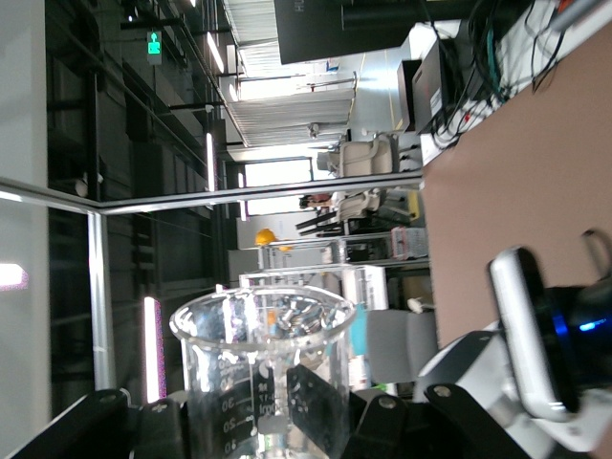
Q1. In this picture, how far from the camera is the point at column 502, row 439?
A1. Roughly 8.5 cm from the viewpoint.

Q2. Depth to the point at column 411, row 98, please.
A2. I'd estimate 119.9 cm.

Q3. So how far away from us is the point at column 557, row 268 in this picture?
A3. 63.1 cm.

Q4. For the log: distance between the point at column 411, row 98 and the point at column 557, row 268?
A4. About 75.9 cm, straight-line.

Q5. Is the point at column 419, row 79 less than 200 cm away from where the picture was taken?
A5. Yes.

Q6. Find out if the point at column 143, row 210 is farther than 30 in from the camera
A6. Yes.

